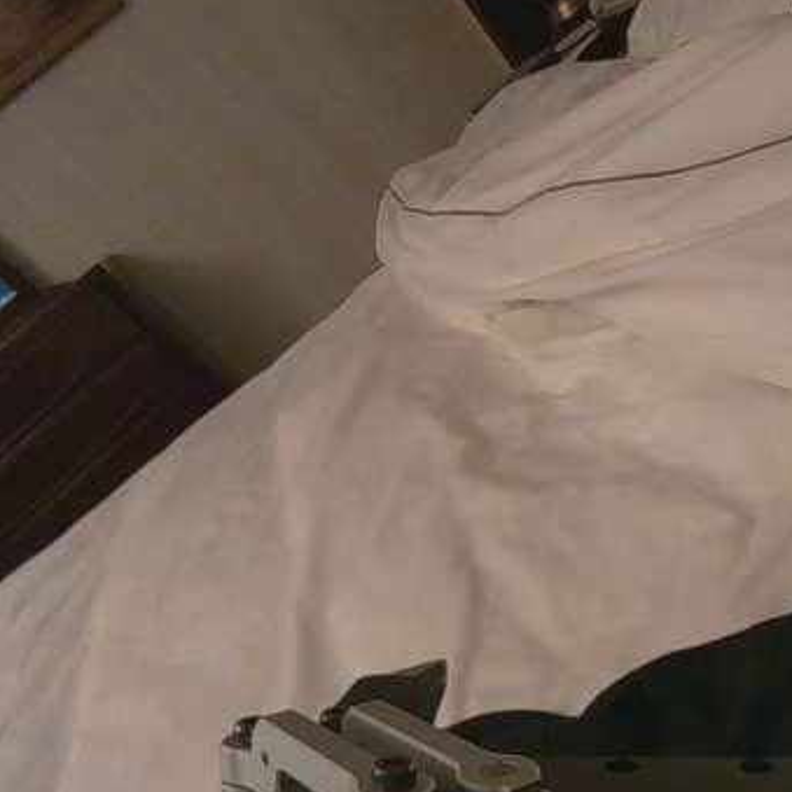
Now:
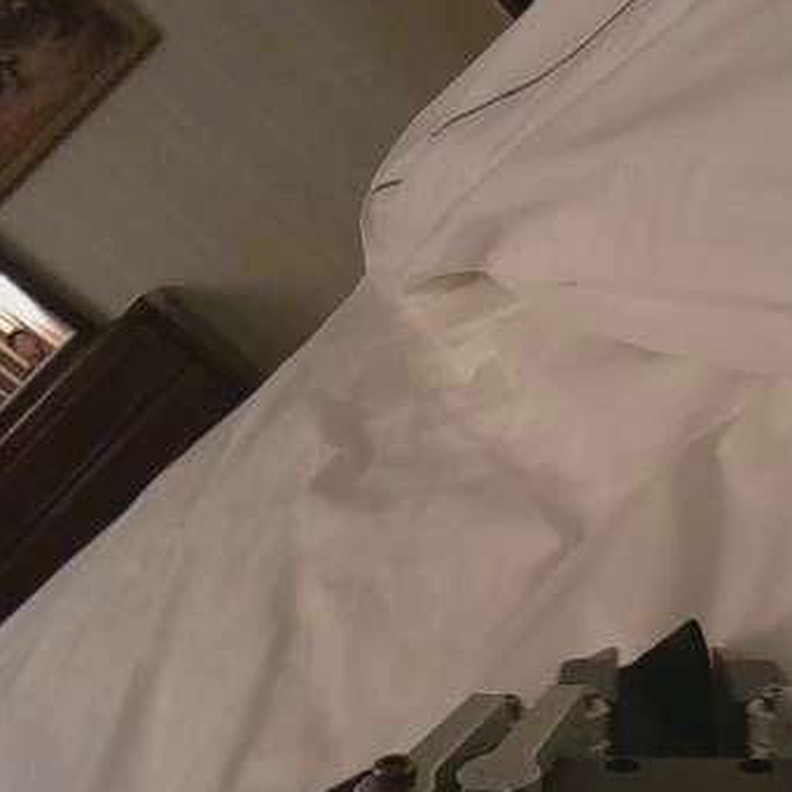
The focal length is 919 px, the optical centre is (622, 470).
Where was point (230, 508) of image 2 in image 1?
[351, 482]
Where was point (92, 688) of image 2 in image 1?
[225, 628]
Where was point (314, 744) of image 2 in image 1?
[537, 658]
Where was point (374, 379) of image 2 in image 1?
[462, 381]
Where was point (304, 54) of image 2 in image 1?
[272, 37]
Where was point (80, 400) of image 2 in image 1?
[26, 364]
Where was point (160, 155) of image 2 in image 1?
[116, 122]
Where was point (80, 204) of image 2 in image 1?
[29, 164]
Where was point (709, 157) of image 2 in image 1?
out of view
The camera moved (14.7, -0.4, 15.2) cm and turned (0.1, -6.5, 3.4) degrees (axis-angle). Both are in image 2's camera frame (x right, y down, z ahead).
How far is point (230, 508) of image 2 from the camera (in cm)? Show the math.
In image 1: (351, 482)
Lens distortion: small
Corrected for the turn = (351, 482) rotated by (-0.1, 6.5, -3.4) degrees = (462, 496)
Parallax in x = 462 - 230 = 232 px
Pixels from centre = 462 - 622 = -160 px
Depth = (focal length × move right - pixels from centre × move ahead) / parallax = (919 × 14.7 - (-160) × 15.2) / 232 = (13509.3 - (-2432)) / 232 = 15941.3 / 232 = 68.7 cm
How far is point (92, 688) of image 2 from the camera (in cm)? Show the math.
In image 1: (225, 628)
Lens distortion: small
Corrected for the turn = (225, 628) rotated by (-0.1, 6.5, -3.4) degrees = (353, 643)
Parallax in x = 353 - 92 = 261 px
Pixels from centre = 353 - 622 = -269 px
Depth = (focal length × move right - pixels from centre × move ahead) / parallax = (919 × 14.7 - (-269) × 15.2) / 261 = (13509.3 - (-4088.8)) / 261 = 17598.1 / 261 = 67.4 cm
